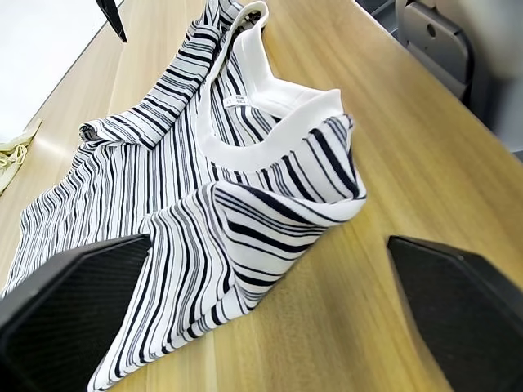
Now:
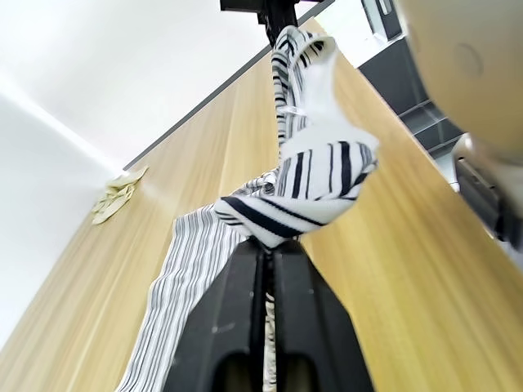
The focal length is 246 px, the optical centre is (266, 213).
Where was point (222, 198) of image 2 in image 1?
moved
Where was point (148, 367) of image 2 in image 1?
hidden
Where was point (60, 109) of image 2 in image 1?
out of view
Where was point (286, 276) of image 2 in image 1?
on the gripper
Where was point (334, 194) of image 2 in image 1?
moved
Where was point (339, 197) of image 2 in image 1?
moved
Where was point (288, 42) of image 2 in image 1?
moved
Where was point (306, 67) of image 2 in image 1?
moved
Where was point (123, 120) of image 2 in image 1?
[2, 64]
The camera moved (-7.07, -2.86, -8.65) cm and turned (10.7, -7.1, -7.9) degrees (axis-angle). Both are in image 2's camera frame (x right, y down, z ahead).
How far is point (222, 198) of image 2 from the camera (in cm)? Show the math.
In image 1: it moved, so can't triangulate
Estimated depth ≈ 8.7 cm
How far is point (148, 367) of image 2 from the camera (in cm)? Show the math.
In image 1: hidden, so can't triangulate
Estimated depth ≈ 29.1 cm
